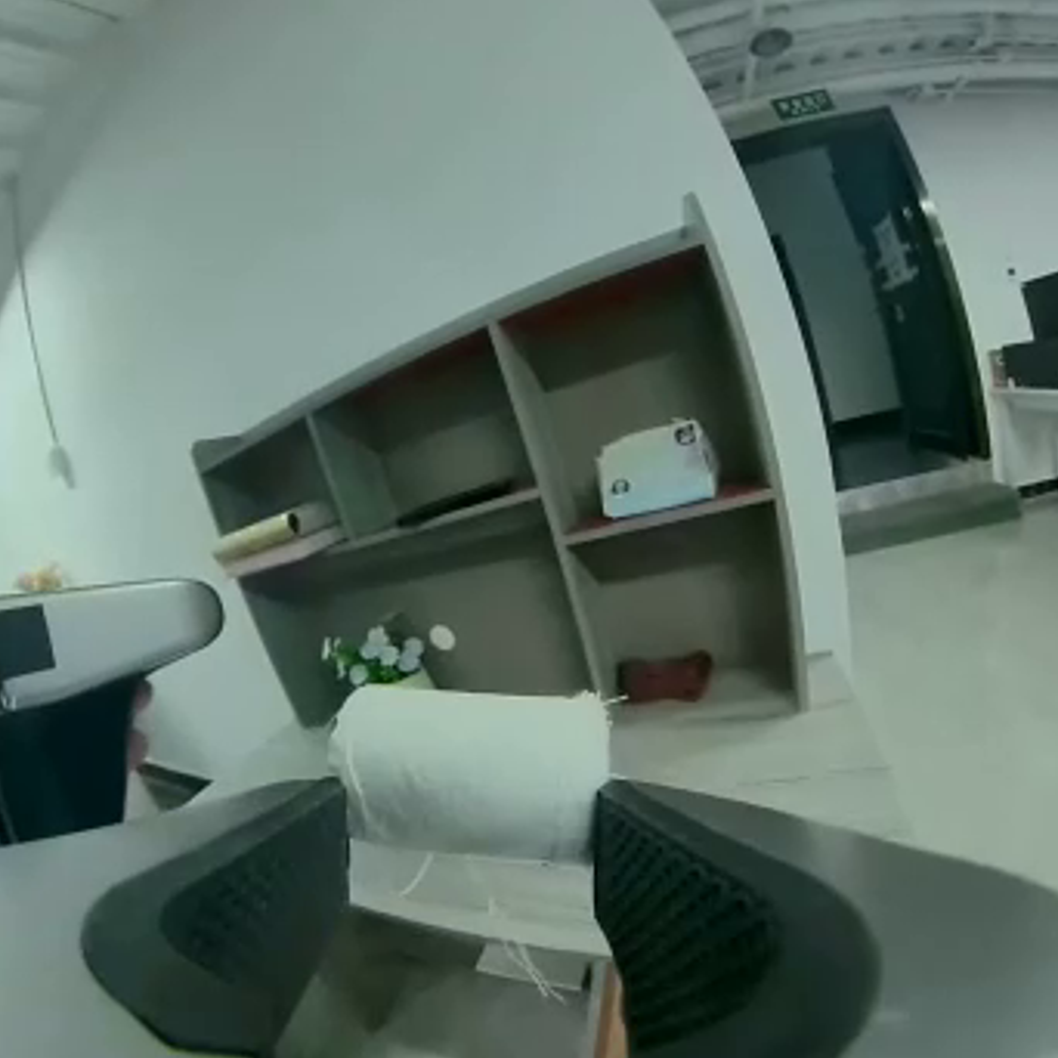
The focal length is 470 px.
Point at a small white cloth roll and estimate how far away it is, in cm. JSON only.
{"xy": [477, 768], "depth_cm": 7.7}
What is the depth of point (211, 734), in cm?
125.9
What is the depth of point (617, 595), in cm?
66.2
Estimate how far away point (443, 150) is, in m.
0.56
